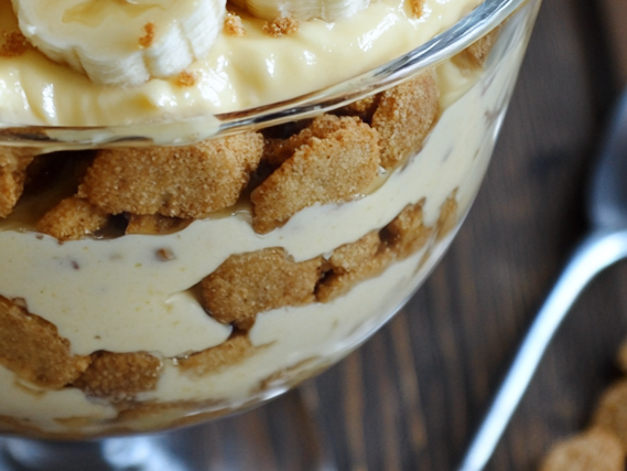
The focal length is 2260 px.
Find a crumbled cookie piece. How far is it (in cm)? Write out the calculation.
Position in the image: (173, 175)
Opposite edges: (78, 191), (257, 162)
Span in the image = √((257 - 78)² + (191 - 162)²) = 181 px
Actual span ≈ 2.8 cm
Depth = focal length × actual span / span in the image = 2260 × 2.8 / 181 = 35.0 cm
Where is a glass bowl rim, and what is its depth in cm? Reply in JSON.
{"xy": [72, 137], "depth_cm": 34.3}
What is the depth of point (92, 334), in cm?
37.5
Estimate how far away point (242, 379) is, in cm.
39.7
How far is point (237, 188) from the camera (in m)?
0.358
